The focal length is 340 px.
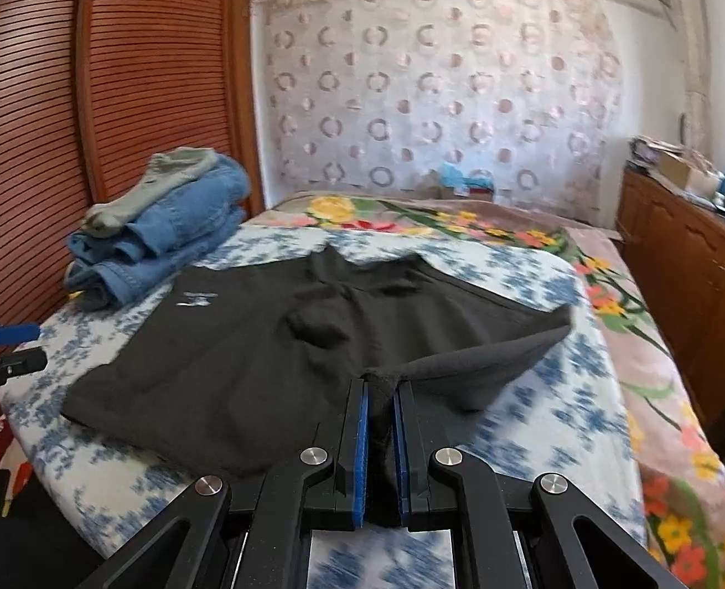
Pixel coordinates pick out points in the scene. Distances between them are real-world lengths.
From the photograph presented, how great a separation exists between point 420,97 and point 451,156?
41.5cm

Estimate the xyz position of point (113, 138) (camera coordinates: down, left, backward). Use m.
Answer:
(-0.464, 0.741, -0.742)

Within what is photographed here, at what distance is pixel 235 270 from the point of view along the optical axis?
0.412m

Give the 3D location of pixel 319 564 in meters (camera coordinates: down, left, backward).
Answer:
(0.151, 0.027, -0.148)

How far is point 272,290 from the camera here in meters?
0.369

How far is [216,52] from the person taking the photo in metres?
1.031

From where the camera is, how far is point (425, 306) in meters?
0.326

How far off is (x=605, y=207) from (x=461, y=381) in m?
2.202

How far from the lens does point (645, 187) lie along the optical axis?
4.359 ft

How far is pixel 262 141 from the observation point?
2.255 metres

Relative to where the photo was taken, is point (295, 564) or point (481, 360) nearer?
point (295, 564)

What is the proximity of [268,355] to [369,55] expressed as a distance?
2.123 metres

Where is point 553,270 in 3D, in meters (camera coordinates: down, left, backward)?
(-0.033, -0.251, -0.404)

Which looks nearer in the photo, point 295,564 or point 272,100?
point 295,564

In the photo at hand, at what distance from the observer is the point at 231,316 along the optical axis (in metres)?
0.331

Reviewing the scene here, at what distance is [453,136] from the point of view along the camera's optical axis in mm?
1889

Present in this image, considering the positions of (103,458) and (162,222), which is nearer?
(103,458)

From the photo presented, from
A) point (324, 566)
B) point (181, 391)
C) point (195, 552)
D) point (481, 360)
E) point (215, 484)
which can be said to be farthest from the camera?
point (181, 391)

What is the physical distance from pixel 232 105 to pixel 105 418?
4.560 feet

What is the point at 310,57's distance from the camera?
184.4cm

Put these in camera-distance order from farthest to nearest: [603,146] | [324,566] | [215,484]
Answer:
1. [603,146]
2. [324,566]
3. [215,484]

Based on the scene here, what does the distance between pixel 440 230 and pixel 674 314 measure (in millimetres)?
1146

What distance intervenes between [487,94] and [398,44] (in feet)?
2.021
